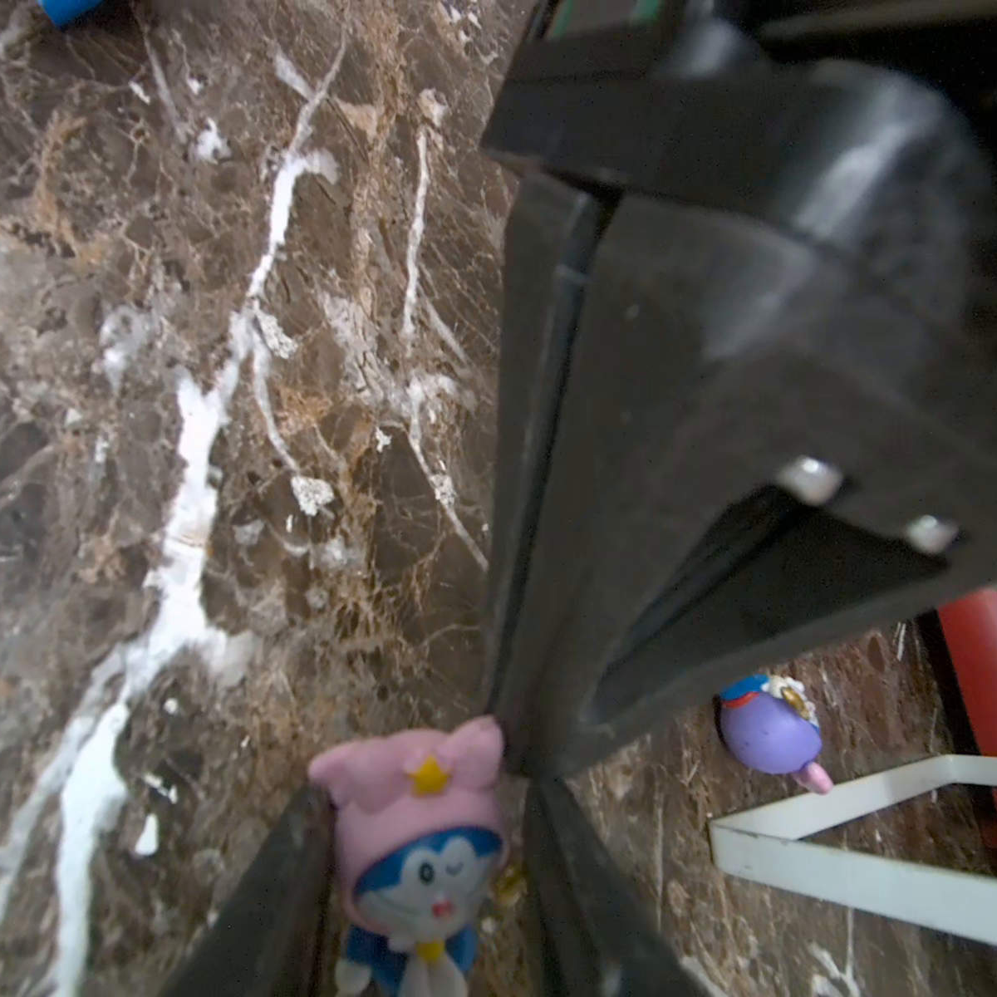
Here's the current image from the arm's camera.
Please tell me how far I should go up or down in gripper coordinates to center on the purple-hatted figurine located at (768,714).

4.8 cm down

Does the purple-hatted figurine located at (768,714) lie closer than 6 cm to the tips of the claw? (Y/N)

N

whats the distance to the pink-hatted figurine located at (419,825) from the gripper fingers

Roughly 1.0 cm

